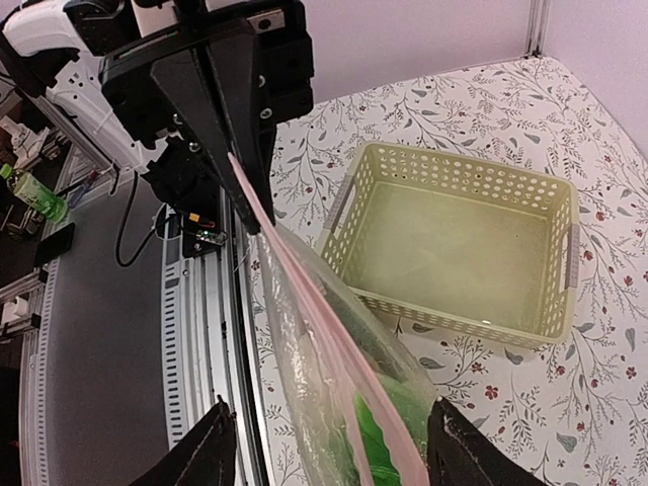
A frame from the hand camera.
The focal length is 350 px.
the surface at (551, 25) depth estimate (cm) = 53.4
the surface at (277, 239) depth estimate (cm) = 11.3
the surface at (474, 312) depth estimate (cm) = 39.2
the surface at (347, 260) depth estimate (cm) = 45.3
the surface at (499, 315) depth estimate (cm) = 38.2
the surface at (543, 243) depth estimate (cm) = 40.7
